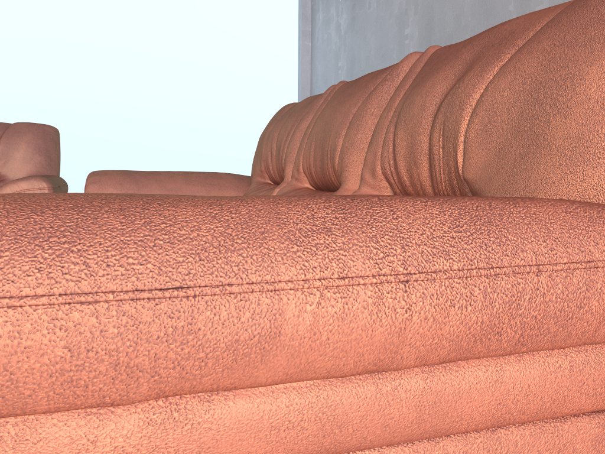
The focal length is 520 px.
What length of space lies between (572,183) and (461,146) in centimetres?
24

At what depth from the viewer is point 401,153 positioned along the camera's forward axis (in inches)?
42.2

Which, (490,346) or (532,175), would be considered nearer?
(490,346)

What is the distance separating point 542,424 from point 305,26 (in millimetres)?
4626

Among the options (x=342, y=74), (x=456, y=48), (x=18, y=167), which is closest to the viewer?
(x=456, y=48)

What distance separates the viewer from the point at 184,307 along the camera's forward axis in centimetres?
34

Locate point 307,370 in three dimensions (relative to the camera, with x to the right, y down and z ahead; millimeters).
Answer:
(4, 107, 389)

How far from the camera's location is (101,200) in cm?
38

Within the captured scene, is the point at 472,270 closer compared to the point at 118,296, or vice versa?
the point at 118,296

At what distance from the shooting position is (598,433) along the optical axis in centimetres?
53

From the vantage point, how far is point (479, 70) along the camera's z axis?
0.88 metres

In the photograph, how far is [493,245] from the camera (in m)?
0.42

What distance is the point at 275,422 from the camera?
0.40 meters

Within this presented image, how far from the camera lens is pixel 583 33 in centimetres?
70

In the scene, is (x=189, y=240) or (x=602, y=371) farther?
(x=602, y=371)

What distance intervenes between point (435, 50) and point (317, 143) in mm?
457

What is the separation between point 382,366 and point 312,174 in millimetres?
1211

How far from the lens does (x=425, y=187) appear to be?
1.02 meters

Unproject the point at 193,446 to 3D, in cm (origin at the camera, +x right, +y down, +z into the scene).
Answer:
(-8, 16, 38)

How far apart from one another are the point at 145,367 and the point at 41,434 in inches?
3.4

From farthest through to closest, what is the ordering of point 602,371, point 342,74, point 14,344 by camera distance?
point 342,74
point 602,371
point 14,344

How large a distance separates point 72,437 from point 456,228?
321 mm

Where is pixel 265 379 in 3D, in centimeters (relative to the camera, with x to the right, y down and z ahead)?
(-3, 11, 38)
